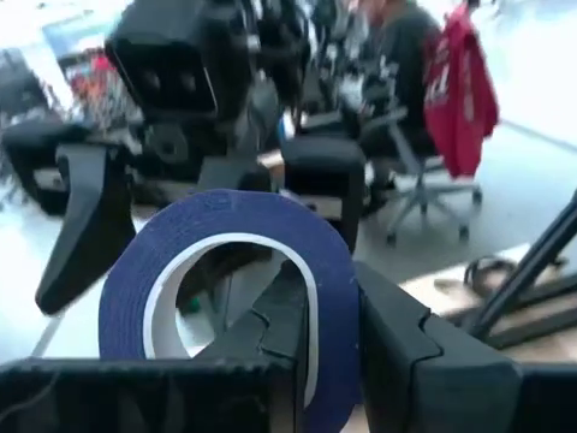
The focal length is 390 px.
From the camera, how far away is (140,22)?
6.63 inches

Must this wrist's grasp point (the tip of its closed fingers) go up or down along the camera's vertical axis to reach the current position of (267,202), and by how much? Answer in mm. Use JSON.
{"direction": "up", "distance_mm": 23}

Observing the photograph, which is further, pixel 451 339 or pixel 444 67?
pixel 444 67

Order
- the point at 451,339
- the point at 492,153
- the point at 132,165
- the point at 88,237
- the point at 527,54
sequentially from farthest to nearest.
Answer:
the point at 527,54 > the point at 492,153 > the point at 132,165 > the point at 88,237 > the point at 451,339

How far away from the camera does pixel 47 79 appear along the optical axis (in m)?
5.04

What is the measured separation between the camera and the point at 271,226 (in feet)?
0.28

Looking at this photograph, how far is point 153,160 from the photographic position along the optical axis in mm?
201

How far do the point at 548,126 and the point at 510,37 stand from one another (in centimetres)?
284.3

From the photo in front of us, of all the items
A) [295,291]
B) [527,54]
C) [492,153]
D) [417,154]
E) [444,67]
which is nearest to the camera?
[295,291]

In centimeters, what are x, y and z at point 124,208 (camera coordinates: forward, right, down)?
(19.6, -8.2, -0.4)

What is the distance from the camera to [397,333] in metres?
0.07

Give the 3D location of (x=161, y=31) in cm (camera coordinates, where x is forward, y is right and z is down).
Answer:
(16.5, -5.4, -7.8)

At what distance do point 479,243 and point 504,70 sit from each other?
329.0cm

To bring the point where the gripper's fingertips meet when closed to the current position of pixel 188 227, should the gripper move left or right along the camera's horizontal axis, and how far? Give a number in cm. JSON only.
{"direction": "left", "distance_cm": 3.4}

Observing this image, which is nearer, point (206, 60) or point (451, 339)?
point (451, 339)

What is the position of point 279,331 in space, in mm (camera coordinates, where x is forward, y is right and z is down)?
(67, -2, 20)

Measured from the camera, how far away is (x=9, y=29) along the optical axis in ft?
15.97

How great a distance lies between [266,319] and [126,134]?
162 millimetres

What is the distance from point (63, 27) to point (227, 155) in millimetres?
6019

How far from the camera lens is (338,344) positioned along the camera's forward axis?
0.08 meters

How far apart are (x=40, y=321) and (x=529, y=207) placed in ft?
10.70

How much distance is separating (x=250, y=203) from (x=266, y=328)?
0.096 feet

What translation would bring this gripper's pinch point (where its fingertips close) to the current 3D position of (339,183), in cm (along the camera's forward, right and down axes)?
(6.6, 1.1, -3.5)

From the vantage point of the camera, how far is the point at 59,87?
509.0 centimetres

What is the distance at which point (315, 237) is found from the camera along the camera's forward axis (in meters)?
0.09

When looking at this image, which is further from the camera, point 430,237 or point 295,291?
point 430,237

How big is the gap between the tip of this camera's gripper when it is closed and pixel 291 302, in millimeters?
32
